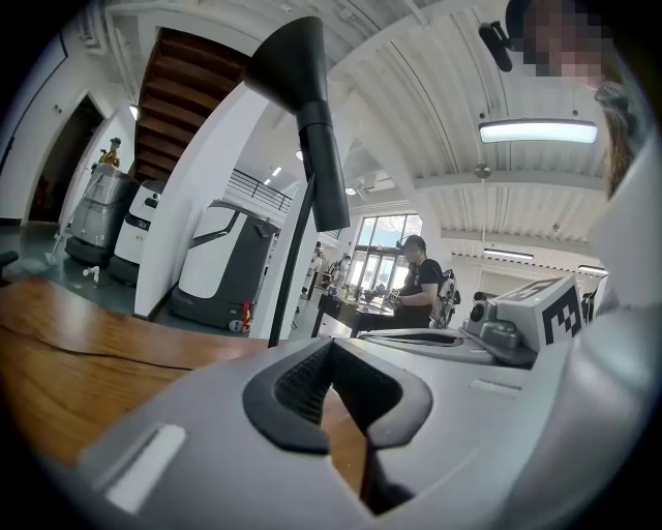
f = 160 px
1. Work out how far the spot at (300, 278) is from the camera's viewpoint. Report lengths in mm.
approximately 1063 mm
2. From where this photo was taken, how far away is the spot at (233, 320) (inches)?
approximately 46.6 in
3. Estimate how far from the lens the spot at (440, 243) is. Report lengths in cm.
approximately 360.3 cm
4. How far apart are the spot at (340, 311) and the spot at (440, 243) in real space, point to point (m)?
approximately 3.751 m
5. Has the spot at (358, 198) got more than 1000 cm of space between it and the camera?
no
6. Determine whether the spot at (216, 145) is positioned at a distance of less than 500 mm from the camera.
no
